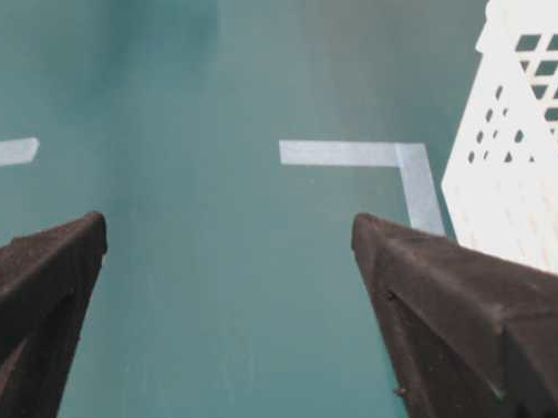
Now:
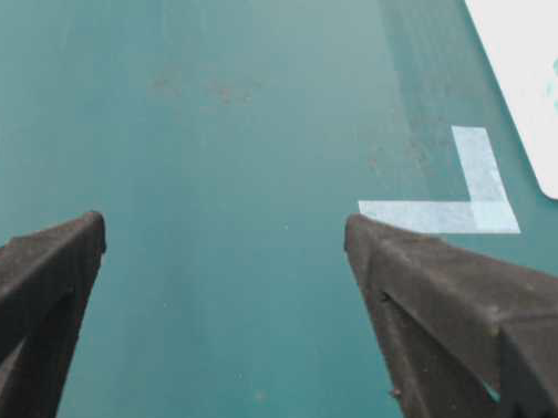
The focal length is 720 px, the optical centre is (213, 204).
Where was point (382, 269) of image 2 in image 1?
on the gripper
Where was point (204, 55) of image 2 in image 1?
out of view
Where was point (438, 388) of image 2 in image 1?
on the gripper
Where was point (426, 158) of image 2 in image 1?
out of view
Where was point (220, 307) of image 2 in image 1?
out of view
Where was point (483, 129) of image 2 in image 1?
out of view
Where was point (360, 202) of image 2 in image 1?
out of view
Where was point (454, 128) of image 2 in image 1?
out of view
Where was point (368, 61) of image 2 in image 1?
out of view
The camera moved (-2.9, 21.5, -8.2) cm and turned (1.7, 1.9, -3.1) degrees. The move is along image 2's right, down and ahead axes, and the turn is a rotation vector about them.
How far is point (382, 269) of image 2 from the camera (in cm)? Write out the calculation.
Match in image 1: it moves with the camera, so can't triangulate
Depth ≈ 13.4 cm
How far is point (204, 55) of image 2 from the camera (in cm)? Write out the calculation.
Match in image 1: out of view, so can't triangulate
Depth ≈ 38.1 cm
